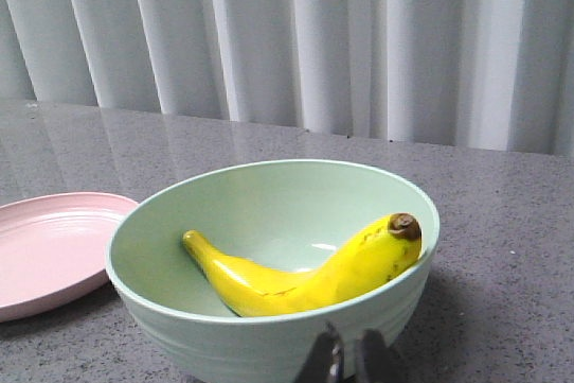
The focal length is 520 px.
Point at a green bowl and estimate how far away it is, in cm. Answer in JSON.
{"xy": [281, 213], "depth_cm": 40.8}
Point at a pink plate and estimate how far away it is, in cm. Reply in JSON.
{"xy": [55, 237], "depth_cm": 50.5}
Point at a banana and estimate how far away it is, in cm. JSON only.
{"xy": [384, 248], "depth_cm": 27.1}
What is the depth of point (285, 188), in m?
0.406
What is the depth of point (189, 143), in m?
0.752
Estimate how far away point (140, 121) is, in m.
0.867
